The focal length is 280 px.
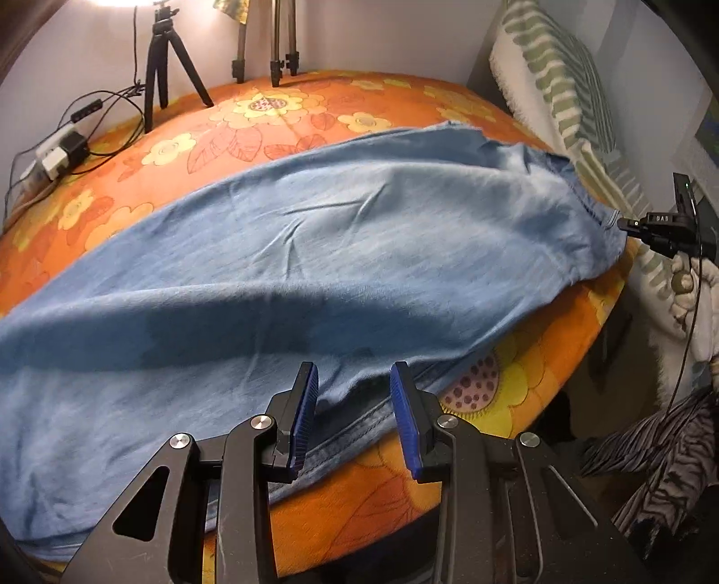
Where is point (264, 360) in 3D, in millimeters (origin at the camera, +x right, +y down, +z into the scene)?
(-46, 33, 134)

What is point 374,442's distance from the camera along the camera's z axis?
0.125 metres

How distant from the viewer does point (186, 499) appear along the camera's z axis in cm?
4.6

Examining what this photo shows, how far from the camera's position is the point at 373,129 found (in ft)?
0.955

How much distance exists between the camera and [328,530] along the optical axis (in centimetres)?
9.9

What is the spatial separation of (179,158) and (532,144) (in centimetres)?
59.9

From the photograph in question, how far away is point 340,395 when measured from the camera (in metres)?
0.130

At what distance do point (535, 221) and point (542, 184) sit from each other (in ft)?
0.186

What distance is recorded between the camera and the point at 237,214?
0.182m

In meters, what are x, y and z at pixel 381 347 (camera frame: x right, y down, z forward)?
(0.015, 0.027, 0.145)

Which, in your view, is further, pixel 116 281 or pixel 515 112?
pixel 515 112

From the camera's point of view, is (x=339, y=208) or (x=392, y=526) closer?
(x=392, y=526)

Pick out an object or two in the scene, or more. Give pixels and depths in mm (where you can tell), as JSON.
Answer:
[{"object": "striped pillow", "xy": [561, 90]}, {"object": "light-blue jeans", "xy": [314, 251], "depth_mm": 171}, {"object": "bed", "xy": [279, 117], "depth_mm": 286}]

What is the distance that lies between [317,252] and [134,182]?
23.6cm

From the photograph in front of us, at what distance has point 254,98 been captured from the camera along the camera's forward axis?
320 millimetres

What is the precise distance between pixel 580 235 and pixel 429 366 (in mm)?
231

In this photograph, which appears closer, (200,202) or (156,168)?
(200,202)

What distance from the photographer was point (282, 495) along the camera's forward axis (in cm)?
10.6
